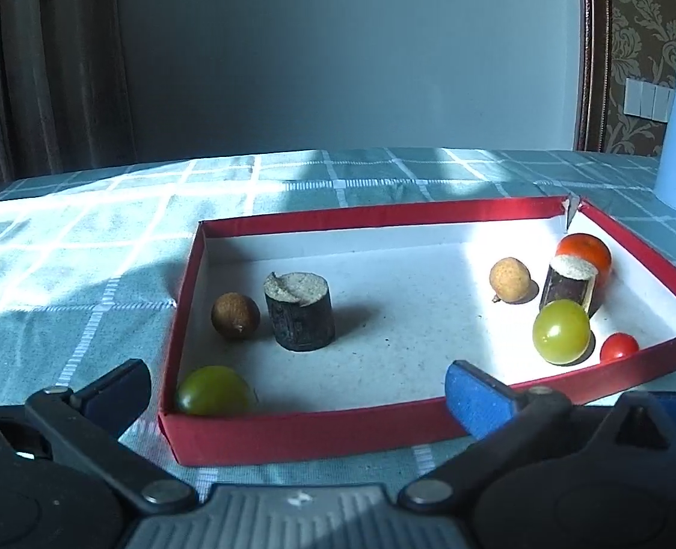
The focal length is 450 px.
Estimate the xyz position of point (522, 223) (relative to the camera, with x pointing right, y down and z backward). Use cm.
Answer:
(15.5, -4.1, -35.2)

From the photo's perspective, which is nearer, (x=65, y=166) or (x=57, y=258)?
(x=57, y=258)

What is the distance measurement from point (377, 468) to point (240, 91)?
1.11m

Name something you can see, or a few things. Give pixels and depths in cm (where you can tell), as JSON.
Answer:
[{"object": "pale longan", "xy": [510, 281], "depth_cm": 26.6}, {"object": "checked green tablecloth", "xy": [41, 264], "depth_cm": 31.4}, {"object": "green fruit", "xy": [561, 332], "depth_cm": 20.8}, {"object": "green grape", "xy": [215, 392], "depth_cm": 16.5}, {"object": "brown longan", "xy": [236, 317], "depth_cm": 23.1}, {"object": "cherry tomato", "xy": [619, 347]}]

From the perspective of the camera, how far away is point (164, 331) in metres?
0.25

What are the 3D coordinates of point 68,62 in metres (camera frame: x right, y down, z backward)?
(-0.674, -0.537, -0.891)

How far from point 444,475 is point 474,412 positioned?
5.7 centimetres

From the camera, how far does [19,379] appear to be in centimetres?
20.0

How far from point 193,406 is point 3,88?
0.94 meters

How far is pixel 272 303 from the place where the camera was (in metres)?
0.23

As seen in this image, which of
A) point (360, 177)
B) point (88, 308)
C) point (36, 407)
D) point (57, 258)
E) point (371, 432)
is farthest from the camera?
point (360, 177)

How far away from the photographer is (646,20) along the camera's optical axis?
0.75m

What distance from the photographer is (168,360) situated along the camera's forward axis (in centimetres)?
17.8

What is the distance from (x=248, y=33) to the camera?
3.323 feet

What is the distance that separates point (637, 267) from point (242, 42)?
1.06 m

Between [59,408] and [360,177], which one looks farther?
[360,177]

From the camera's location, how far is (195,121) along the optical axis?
3.744 feet

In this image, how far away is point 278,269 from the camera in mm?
311
